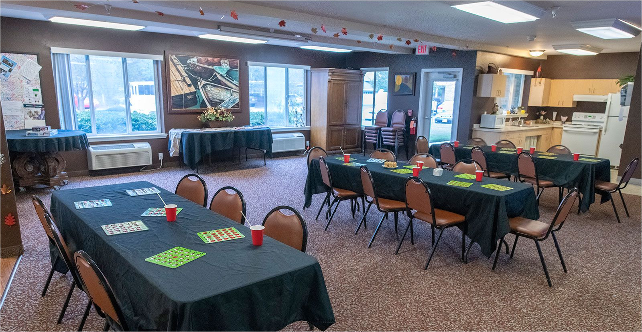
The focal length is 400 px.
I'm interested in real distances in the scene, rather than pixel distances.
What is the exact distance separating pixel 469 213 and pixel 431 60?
5.87 meters

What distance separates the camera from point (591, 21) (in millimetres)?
4926

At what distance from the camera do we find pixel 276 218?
2637 mm

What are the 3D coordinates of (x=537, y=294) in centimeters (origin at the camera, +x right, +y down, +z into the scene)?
(170, 101, 311)

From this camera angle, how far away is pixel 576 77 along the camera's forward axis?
9516 mm

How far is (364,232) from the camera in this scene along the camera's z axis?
4.43m

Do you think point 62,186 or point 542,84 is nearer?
point 62,186

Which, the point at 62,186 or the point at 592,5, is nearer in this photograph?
the point at 592,5

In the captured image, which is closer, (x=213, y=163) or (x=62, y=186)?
(x=62, y=186)

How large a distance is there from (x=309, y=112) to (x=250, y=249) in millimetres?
7751

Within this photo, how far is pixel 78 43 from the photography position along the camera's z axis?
6543 mm

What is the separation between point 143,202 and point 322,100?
664 cm

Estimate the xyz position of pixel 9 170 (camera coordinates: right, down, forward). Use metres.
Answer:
(-2.78, 0.04, 3.53)

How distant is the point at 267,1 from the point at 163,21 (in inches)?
75.5

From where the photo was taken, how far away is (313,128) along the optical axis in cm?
972

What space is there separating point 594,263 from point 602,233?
1016 mm

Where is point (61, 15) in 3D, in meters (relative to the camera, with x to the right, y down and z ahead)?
(-3.31, -1.93, 5.07)

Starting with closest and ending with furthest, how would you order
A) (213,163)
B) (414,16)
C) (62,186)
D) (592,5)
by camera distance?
(592,5)
(414,16)
(62,186)
(213,163)

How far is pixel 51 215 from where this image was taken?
2.68 meters

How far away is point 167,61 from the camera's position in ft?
24.5

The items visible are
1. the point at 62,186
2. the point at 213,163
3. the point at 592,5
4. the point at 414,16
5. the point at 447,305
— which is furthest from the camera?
the point at 213,163

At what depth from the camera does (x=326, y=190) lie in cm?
495

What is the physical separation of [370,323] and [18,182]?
5.68 m
